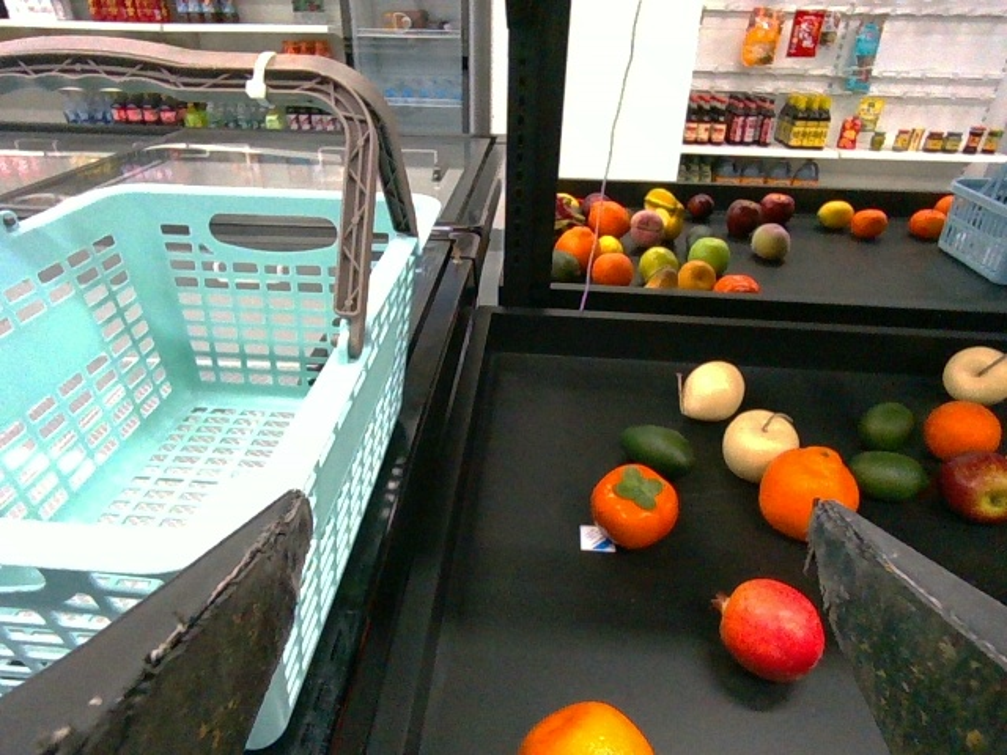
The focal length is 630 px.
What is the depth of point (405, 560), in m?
0.500
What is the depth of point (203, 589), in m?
0.074
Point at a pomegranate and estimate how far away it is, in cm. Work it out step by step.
Pixel: (773, 628)
Edges: (728, 651), (815, 608)
Span in the image = √((815 − 728)² + (651 − 608)²) = 97 px
Physical span ≈ 7.9 cm
Distance = focal length × physical span ÷ span in the image = 630 × 7.9 ÷ 97 = 51.3 cm
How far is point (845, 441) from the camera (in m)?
0.811
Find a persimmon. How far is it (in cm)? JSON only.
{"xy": [636, 505], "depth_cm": 62.0}
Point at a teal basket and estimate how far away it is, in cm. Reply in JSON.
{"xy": [173, 360], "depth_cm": 55.1}
